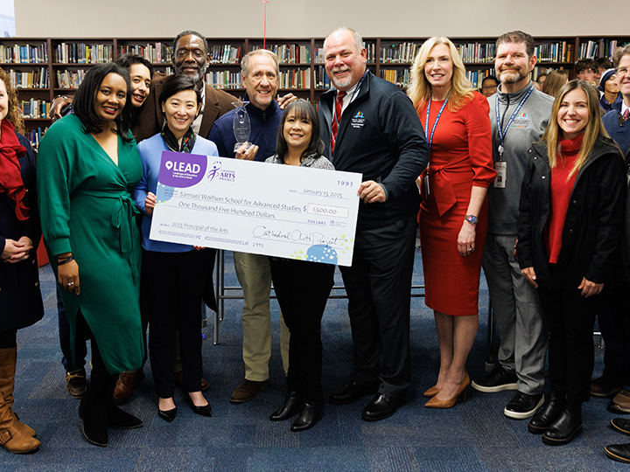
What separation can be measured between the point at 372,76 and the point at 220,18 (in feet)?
20.0

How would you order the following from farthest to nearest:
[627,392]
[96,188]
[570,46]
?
1. [570,46]
2. [627,392]
3. [96,188]

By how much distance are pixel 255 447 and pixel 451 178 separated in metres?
1.46

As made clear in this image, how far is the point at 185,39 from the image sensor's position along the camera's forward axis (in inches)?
117

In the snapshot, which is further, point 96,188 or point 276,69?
point 276,69

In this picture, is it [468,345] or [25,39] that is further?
[25,39]

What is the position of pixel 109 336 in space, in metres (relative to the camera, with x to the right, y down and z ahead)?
(-0.85, 0.42, 2.25)

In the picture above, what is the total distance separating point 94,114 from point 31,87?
6.77m

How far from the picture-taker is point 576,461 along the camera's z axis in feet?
7.06

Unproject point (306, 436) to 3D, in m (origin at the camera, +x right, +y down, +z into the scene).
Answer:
(-0.04, 0.89, 2.39)

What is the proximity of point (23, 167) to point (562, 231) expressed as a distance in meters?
2.22

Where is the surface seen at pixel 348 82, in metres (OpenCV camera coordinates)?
(0.15, -0.69, 2.40)

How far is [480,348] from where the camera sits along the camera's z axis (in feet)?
11.1

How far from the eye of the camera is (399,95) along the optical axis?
7.72 feet

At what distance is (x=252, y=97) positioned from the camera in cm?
267

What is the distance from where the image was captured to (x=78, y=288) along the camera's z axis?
2.17 metres

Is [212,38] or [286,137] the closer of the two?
[286,137]

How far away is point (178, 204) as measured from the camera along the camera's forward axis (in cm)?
229

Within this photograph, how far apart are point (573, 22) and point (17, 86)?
8.08m

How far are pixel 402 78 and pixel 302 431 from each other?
20.4 feet

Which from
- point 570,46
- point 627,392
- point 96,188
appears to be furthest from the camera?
point 570,46

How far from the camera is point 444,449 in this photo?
7.43 ft

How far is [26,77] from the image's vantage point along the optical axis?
7866 millimetres
